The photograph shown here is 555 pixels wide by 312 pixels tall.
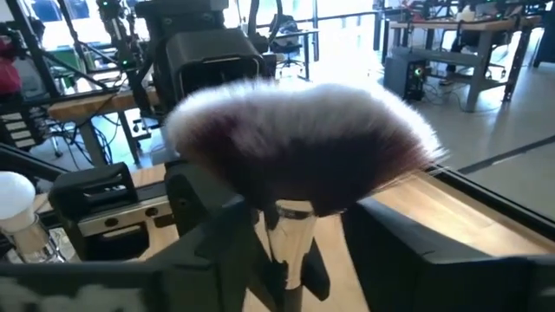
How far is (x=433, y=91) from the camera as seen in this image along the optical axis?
3.27m

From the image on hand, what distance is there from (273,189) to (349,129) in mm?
28

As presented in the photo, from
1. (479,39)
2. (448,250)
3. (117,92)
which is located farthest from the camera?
(479,39)

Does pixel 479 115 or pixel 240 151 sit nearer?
pixel 240 151

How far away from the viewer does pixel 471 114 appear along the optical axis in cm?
273.5

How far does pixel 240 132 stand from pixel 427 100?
143.37 inches

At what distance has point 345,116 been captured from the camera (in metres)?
0.07

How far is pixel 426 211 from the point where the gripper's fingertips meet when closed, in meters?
0.39

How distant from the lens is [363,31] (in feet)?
13.88

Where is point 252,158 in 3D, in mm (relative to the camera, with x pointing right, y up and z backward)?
(-6, -1, -77)

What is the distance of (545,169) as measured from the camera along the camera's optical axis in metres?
1.83

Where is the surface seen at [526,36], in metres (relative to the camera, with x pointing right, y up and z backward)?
(2.501, 1.159, -2.787)

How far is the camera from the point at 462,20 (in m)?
2.73

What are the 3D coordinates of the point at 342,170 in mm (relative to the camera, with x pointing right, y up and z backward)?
(18, -5, -78)

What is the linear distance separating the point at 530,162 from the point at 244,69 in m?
2.49

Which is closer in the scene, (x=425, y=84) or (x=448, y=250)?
(x=448, y=250)

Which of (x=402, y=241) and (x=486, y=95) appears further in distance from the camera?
(x=486, y=95)

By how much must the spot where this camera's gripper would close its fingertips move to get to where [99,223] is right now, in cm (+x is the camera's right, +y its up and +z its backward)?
(-11.1, -2.1, -5.1)

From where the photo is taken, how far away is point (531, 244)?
351mm

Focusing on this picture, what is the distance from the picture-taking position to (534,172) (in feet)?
5.96

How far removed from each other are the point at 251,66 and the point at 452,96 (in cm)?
365.8

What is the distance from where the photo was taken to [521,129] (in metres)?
2.35

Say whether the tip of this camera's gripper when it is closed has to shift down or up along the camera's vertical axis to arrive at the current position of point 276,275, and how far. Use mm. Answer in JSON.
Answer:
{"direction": "down", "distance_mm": 29}

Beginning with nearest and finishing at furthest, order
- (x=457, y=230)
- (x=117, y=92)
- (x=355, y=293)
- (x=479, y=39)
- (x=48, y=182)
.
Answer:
(x=355, y=293) < (x=457, y=230) < (x=48, y=182) < (x=117, y=92) < (x=479, y=39)

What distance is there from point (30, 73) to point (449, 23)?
3.43 m

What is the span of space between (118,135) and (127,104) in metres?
1.28

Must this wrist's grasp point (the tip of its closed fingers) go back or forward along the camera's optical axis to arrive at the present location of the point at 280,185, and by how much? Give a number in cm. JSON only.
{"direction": "back", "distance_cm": 2.7}
